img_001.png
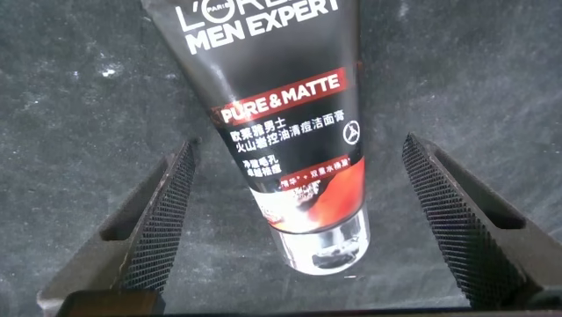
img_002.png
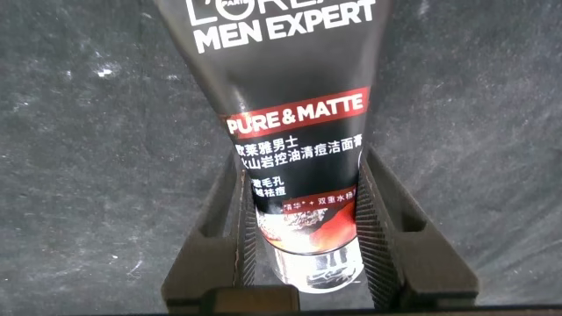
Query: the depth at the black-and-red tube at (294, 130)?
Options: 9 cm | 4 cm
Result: 9 cm
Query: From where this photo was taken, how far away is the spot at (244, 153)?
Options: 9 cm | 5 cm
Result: 9 cm
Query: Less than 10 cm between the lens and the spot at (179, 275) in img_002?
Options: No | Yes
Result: Yes
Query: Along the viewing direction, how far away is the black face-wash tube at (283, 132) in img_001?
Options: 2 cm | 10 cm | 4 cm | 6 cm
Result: 10 cm
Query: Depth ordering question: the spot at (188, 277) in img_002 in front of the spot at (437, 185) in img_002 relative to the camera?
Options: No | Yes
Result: Yes
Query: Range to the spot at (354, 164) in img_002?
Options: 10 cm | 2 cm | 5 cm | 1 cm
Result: 10 cm
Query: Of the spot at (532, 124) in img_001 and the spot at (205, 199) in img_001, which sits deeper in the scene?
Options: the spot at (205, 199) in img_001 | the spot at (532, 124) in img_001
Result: the spot at (532, 124) in img_001
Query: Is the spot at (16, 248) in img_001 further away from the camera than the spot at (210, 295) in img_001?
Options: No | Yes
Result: No
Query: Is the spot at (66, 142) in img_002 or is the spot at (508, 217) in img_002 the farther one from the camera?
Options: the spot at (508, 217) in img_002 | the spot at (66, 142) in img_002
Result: the spot at (508, 217) in img_002
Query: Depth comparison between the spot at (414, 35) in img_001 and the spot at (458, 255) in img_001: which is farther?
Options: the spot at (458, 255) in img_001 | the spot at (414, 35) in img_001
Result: the spot at (414, 35) in img_001
